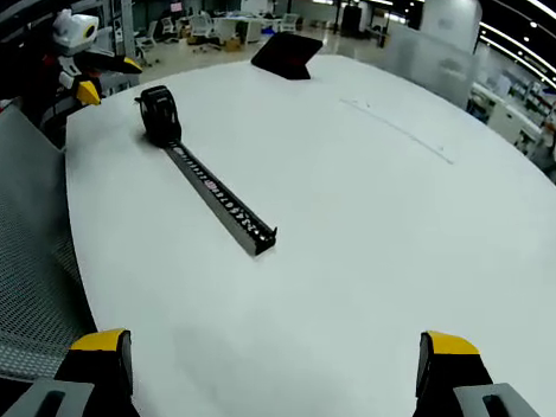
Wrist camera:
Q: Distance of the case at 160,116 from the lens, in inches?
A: 13 inches
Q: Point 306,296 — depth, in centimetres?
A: 20 centimetres
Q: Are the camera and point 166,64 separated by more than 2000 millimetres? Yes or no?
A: yes
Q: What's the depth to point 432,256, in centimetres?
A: 23 centimetres
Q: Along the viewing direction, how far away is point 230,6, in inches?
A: 173 inches
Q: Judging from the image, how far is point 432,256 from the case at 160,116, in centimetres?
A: 41 centimetres
